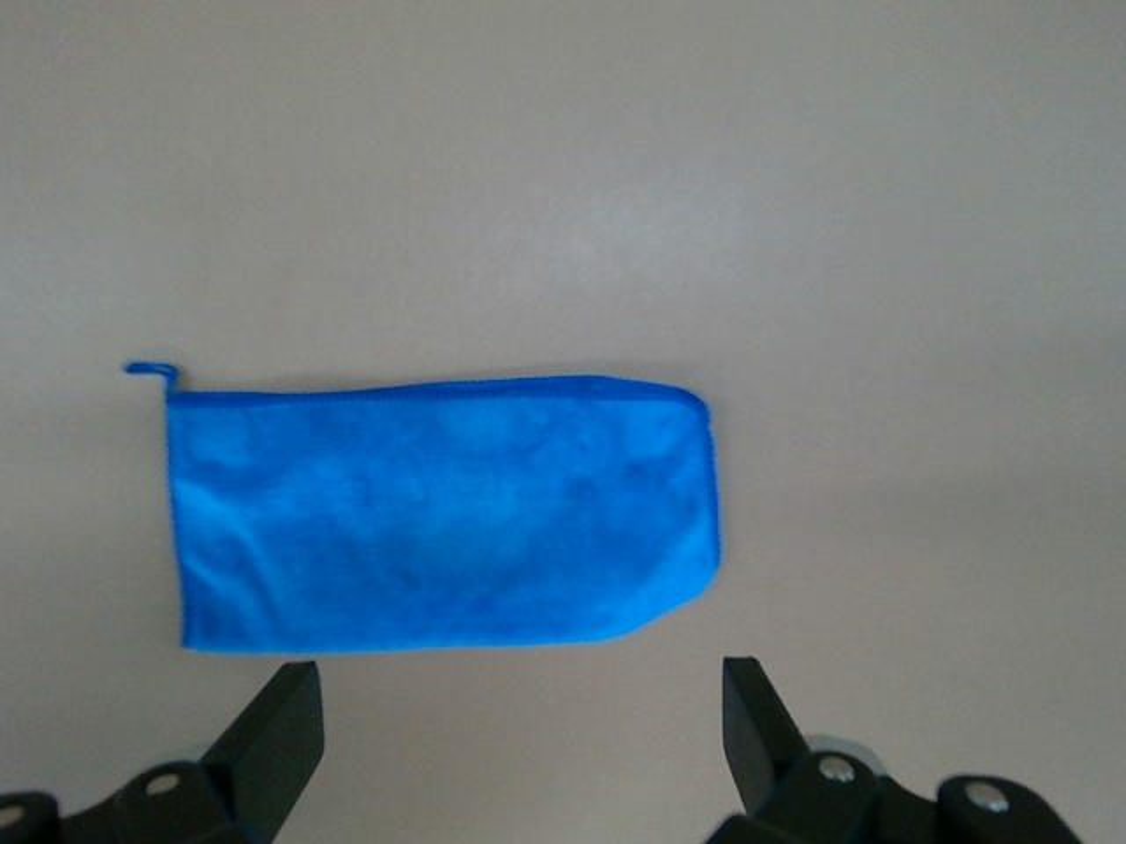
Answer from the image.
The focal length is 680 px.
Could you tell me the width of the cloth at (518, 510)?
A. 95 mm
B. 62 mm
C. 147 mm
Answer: C. 147 mm
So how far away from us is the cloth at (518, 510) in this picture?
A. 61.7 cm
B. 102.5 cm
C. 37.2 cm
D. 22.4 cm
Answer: C. 37.2 cm
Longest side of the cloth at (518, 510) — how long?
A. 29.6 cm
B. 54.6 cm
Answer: A. 29.6 cm
